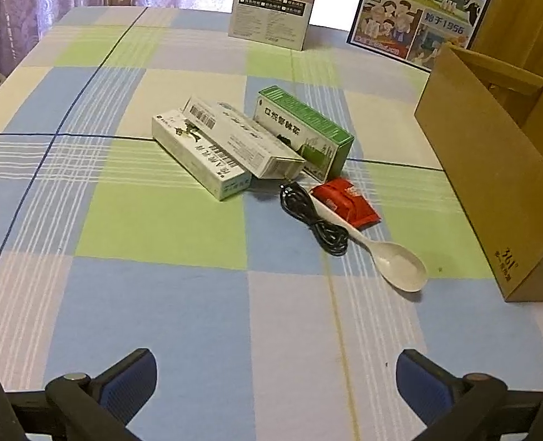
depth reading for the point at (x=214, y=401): 10 in
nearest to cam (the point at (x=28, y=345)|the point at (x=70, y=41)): The point at (x=28, y=345)
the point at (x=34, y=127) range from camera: 17 in
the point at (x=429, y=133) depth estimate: 21 in
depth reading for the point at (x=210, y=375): 11 in
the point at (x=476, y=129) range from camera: 17 in
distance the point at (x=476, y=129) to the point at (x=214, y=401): 15 in
